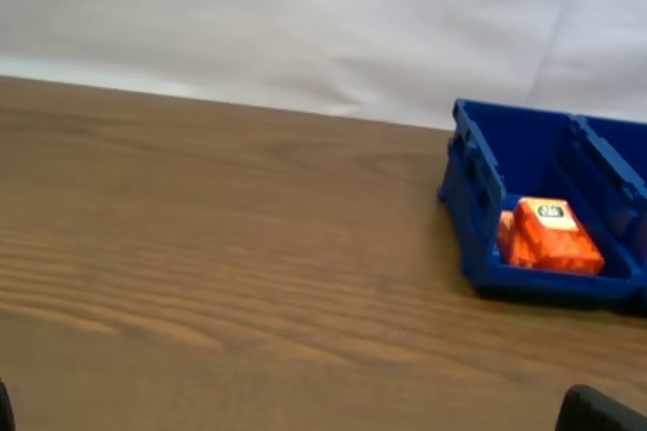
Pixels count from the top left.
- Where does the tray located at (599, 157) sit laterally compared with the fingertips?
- 212 millimeters right.
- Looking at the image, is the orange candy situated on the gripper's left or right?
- Right.
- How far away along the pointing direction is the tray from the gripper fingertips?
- 317 millimeters.
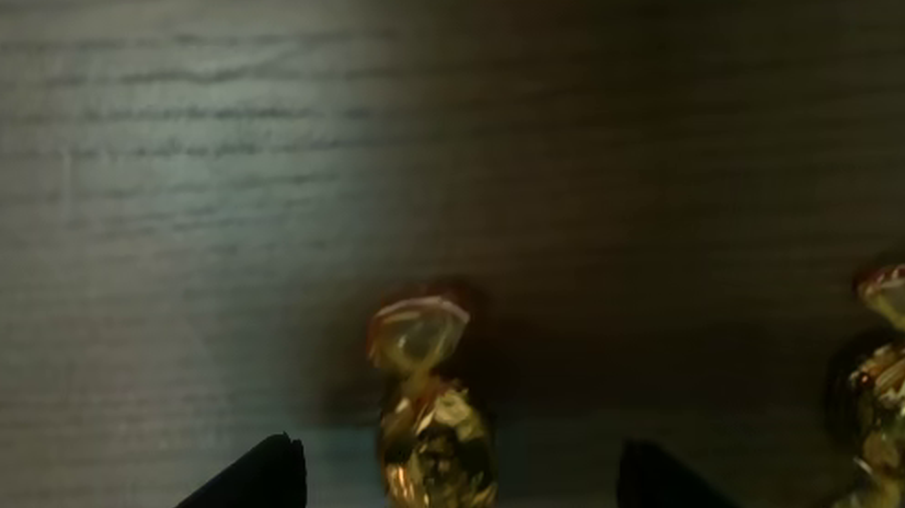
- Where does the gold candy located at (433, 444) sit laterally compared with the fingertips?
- 6 millimeters left.
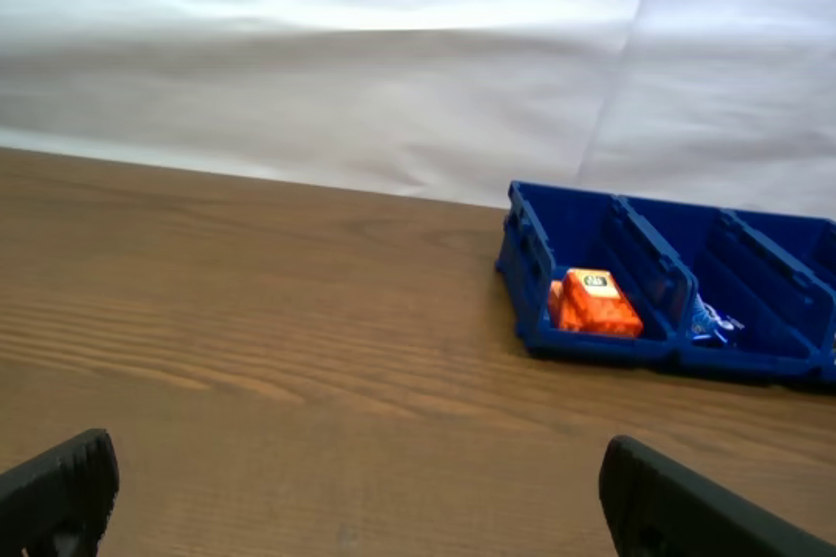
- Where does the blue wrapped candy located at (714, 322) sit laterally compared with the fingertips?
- 272 millimeters right.
